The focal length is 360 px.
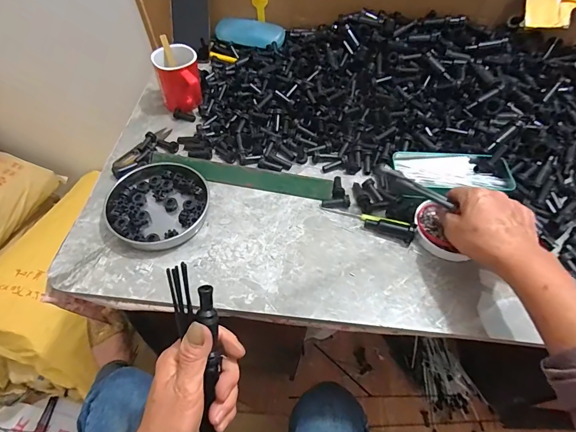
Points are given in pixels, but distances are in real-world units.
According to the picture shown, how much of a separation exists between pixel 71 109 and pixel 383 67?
5.239ft

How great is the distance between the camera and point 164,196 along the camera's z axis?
20.12 inches

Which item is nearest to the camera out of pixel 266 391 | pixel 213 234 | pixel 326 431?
pixel 213 234

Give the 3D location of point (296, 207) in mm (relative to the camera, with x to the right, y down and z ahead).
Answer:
(10, -12, 509)

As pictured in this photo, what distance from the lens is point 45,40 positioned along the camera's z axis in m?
1.383

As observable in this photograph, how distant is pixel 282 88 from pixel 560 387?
524 mm

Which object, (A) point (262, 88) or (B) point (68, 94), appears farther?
(B) point (68, 94)

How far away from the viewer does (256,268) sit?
0.450m

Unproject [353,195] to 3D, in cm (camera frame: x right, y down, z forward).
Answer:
(9.2, -3.0, 52.6)

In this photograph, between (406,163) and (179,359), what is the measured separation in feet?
1.336

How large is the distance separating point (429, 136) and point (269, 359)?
0.801 metres

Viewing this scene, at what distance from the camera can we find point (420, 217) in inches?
19.63

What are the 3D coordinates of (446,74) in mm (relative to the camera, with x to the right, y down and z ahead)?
(267, -244, 637)

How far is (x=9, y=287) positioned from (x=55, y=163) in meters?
1.148

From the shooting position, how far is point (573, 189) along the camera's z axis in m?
0.545

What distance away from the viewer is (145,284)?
43.1 cm

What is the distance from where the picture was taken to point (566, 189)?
0.546 metres

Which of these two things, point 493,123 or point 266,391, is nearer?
point 493,123

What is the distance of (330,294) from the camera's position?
1.431 ft

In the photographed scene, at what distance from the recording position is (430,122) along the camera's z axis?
58.2cm

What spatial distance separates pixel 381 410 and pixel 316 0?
3.574ft

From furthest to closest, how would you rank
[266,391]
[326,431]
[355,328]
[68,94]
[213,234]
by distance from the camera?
[68,94] > [266,391] > [326,431] > [213,234] > [355,328]

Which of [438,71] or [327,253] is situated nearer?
[327,253]
